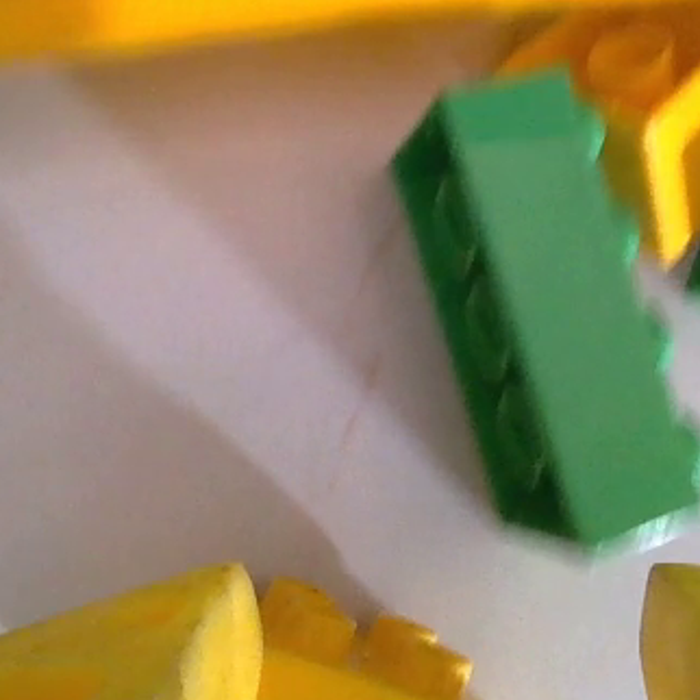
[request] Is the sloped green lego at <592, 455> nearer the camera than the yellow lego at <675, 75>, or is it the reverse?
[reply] the sloped green lego
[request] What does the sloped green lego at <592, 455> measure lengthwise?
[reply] 0.062 m
